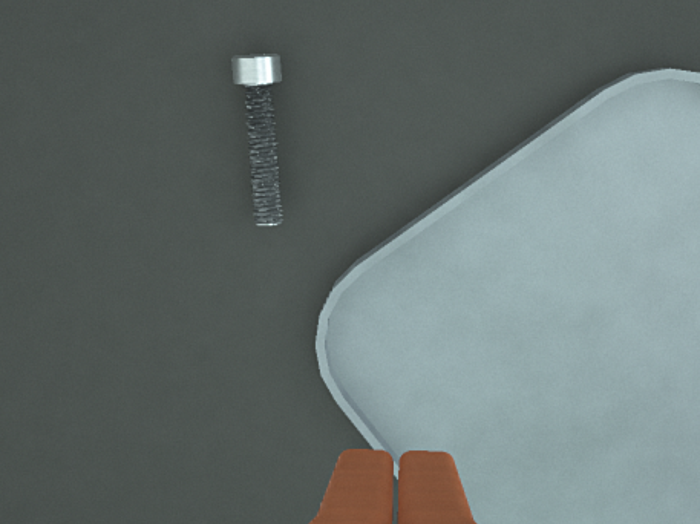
Q1. What horizontal-and-vertical displacement aligns the gripper with the bolt near column 261, row 132 (centimeters)? Format: JSON Use signs: + is right and down.
A1. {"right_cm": -5.4, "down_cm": -3.7}

Q2. Give the sideways, vertical and forward/back distances from the fingertips to pixel column 659, row 204. Report lengths in centimeters. Format: JSON Positive means right and down and forward.
A2. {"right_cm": 10.3, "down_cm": -0.8, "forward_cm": 20.5}

Q3. How far ahead along the tool axis is the tray near column 627, row 353 from the TCP (centimeters)? Format: JSON
A3. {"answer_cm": 20.5}

Q4. What forward distance along the tool axis separates the fingertips from the bolt near column 261, row 132 (centimeters)? Format: JSON
A4. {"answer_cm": 19.7}

Q5. How far is the tray near column 627, row 353 displaced sideways from the gripper fingers (centimeters)? Format: JSON Count right as positive.
A5. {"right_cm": 9.5}

